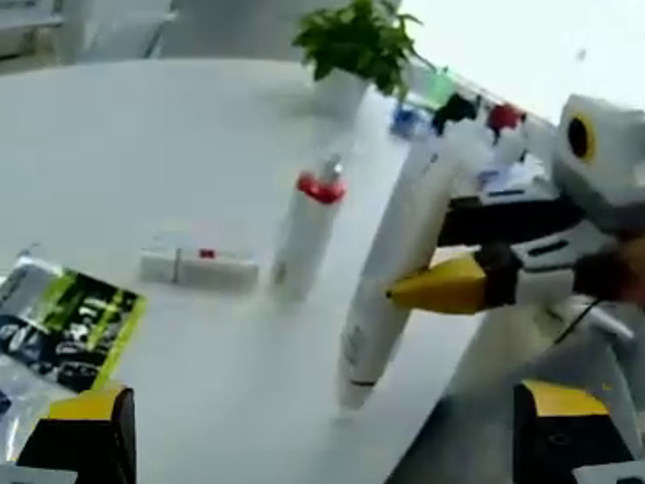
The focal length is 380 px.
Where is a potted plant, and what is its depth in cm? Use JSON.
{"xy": [357, 43], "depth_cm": 87.9}
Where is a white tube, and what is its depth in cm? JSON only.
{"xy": [411, 220], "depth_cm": 18.5}
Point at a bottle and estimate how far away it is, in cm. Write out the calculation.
Position in the image: (318, 197)
Edges: (288, 218), (330, 232)
Size in pixels = √((330 - 288)² + (232 - 218)²) = 44 px
Actual size ≈ 4.1 cm
Distance from the camera = focal length · actual size / size in pixels = 380 · 4.1 / 44 = 35.4 cm
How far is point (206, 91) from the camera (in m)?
0.899
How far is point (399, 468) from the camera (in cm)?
25.7
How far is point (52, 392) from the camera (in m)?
0.219
